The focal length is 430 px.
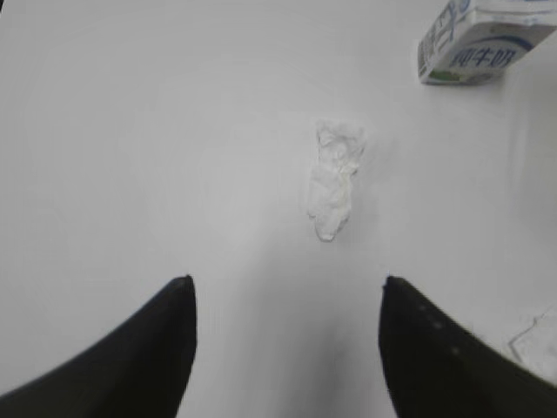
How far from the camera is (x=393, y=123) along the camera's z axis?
37.5 cm

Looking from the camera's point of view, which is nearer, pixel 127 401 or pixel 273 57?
pixel 127 401

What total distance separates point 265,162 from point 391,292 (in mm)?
272

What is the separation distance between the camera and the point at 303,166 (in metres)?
0.371

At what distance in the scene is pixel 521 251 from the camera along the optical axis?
0.362m

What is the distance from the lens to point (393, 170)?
1.214ft

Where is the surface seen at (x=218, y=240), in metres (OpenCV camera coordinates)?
(-0.051, 0.039, 0.364)

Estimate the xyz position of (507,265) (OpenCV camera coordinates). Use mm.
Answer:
(191, 59, 360)

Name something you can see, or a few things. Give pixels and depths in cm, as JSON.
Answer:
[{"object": "carton", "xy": [478, 43], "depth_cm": 31.4}, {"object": "tissue", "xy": [333, 178], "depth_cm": 35.1}]

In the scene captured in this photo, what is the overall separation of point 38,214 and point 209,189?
0.146 metres

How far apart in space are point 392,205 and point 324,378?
153 mm

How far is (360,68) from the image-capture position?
1.251ft

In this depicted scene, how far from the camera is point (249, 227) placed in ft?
1.198

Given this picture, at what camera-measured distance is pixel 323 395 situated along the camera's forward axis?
349 mm

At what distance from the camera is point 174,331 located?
98 mm

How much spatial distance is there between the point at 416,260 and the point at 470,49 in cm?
17.1

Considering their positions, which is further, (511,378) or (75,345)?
(75,345)

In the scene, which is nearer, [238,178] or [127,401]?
[127,401]
